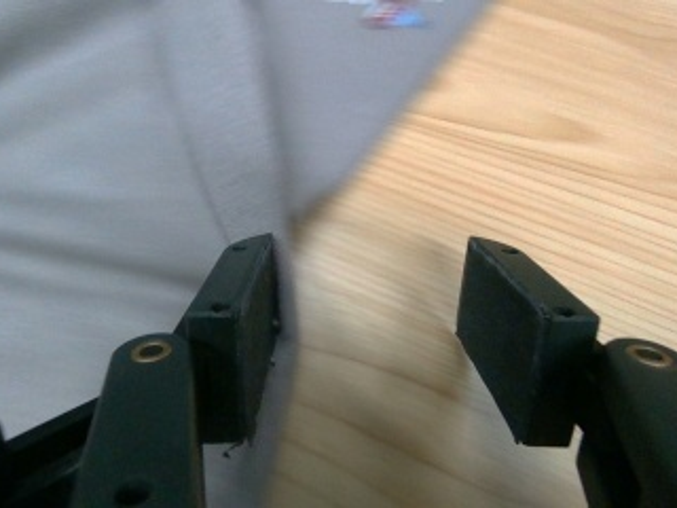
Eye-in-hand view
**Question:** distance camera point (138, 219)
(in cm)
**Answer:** 10.3

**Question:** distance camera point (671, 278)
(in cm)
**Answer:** 12.6

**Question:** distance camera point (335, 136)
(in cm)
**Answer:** 13.8

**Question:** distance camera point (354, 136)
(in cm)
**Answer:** 13.9

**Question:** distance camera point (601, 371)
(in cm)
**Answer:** 6.8

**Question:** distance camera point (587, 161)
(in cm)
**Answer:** 14.2

